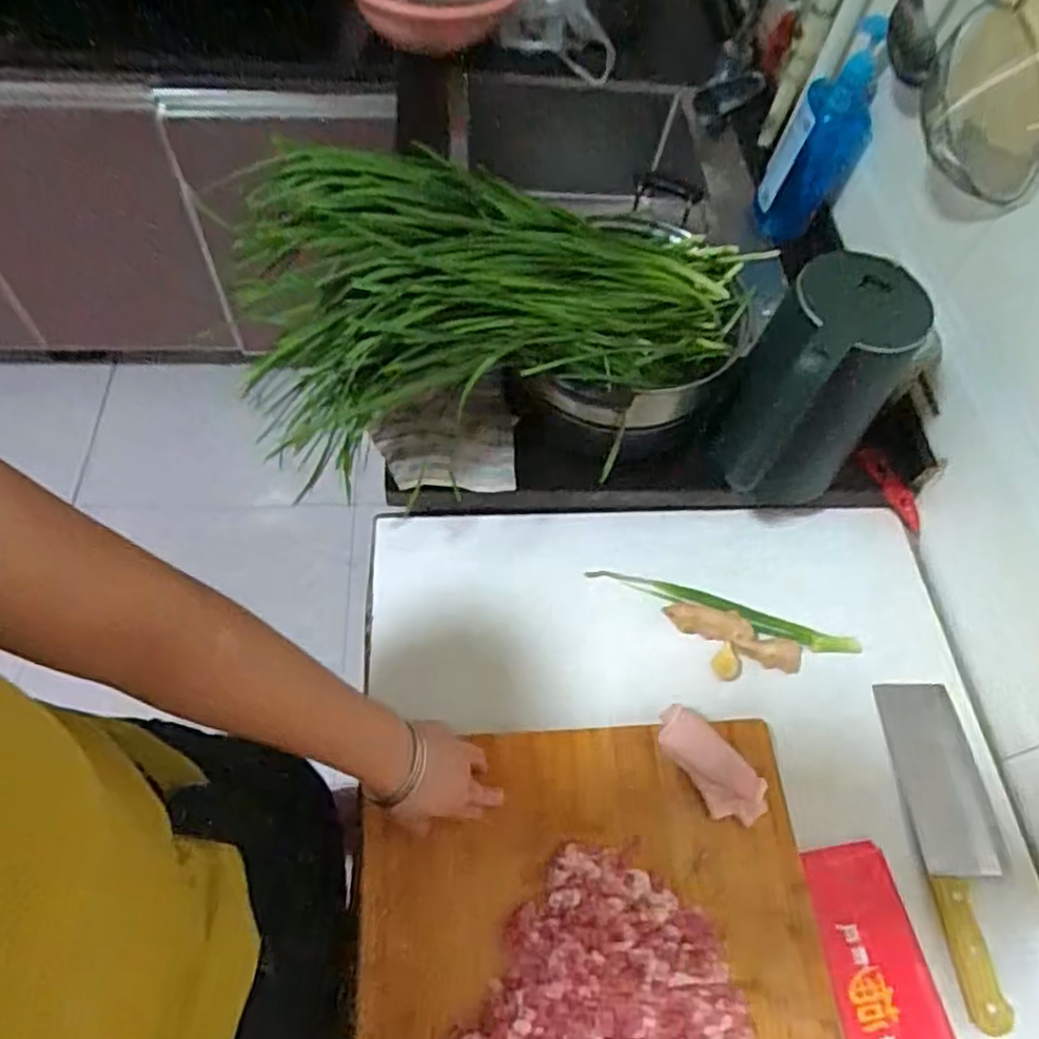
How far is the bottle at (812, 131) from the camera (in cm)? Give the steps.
Edge pixels: (886, 15), (772, 245)
Actual size ≈ 32.1 cm
Size in the image = √((886 − 772)² + (245 − 15)²) = 257 px
Focal length ≈ 740 px
Depth = focal length × actual size / size in the image = 740 × 32.1 / 257 = 92.4 cm
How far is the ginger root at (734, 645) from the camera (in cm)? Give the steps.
Edge pixels: (664, 606), (797, 672)
Actual size ≈ 14.9 cm
Size in the image = √((797 − 664)² + (672 − 606)²) = 148 px
Depth = focal length × actual size / size in the image = 740 × 14.9 / 148 = 74.5 cm
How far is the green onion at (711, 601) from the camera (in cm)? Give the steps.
Edge pixels: (587, 571), (856, 653)
Actual size ≈ 29.2 cm
Size in the image = √((856 − 587)² + (653 − 571)²) = 281 px
Depth = focal length × actual size / size in the image = 740 × 29.2 / 281 = 76.9 cm
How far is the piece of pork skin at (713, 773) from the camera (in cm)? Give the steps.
Edge pixels: (661, 716), (759, 817)
Actual size ≈ 12.5 cm
Size in the image = √((759 − 661)² + (817 − 716)²) = 141 px
Depth = focal length × actual size / size in the image = 740 × 12.5 / 141 = 65.6 cm
